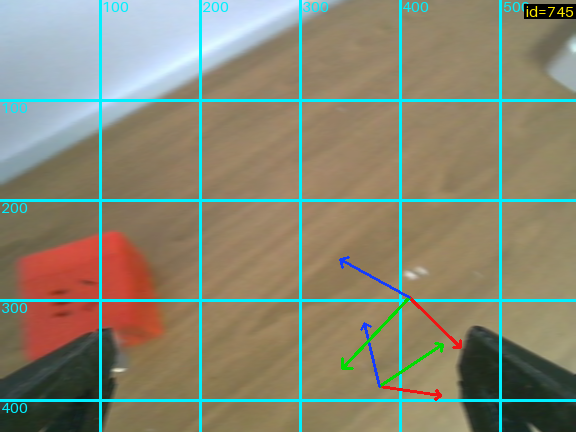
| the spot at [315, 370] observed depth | 9.8 in |
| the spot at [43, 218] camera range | 11.0 in |
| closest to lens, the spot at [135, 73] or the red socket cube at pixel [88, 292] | The red socket cube at pixel [88, 292] |
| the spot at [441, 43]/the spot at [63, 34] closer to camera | The spot at [63, 34] |
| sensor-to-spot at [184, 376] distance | 9.5 in |
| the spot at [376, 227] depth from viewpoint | 11.6 in |
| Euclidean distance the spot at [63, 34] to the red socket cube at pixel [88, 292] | 7.3 in |
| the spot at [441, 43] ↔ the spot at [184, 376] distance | 15.4 in |
